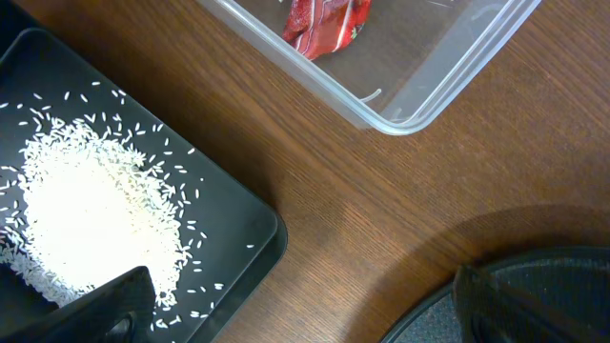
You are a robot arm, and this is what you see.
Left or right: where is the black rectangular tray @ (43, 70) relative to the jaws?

left

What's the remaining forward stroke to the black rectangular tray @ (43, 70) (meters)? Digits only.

0.175

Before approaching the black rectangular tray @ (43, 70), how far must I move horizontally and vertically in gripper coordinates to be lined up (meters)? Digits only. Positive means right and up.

(-0.202, 0.039)

